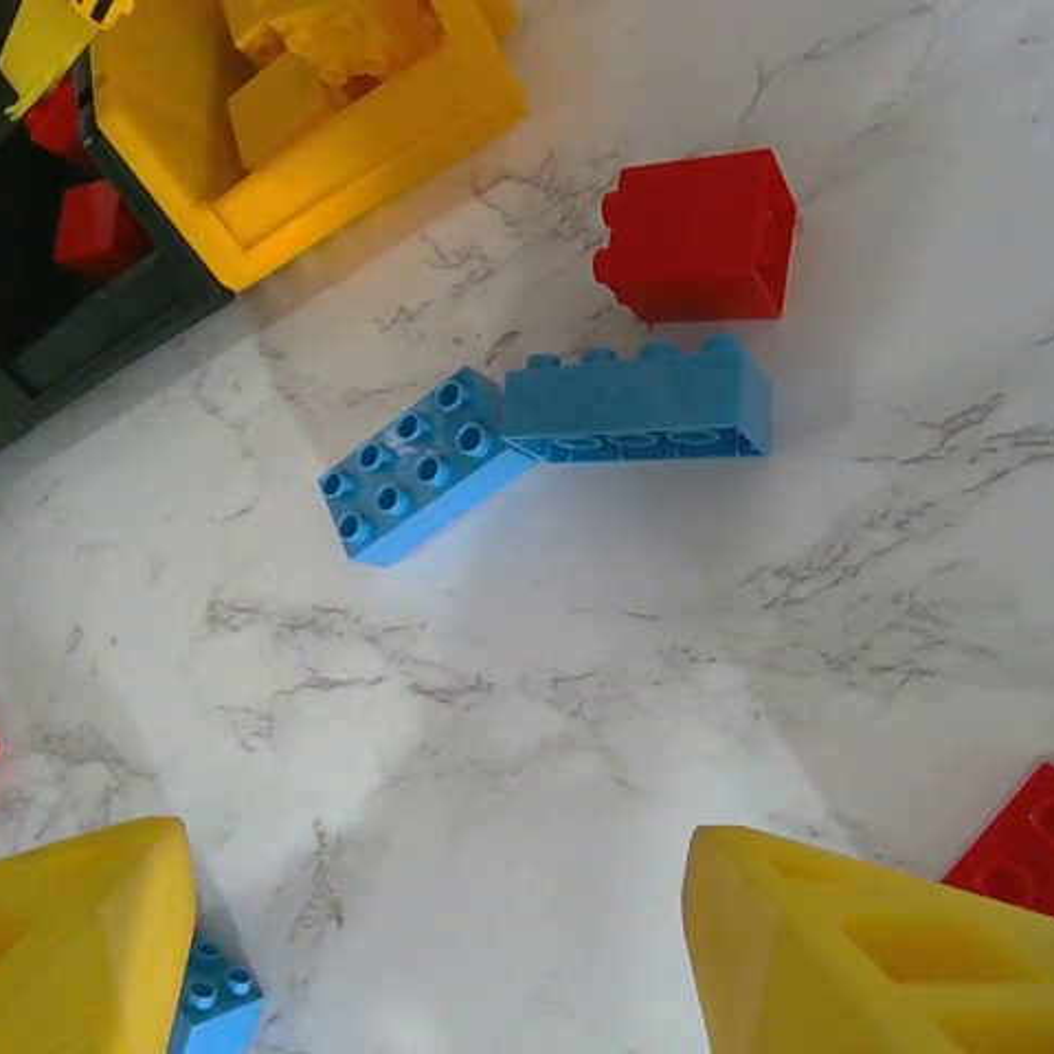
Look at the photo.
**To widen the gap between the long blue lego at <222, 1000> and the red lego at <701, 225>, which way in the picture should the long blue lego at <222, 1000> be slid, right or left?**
Left.

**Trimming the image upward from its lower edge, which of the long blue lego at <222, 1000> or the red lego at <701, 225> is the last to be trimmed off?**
The red lego.

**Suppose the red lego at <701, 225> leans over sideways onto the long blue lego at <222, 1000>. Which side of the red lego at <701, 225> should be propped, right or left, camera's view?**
Left.

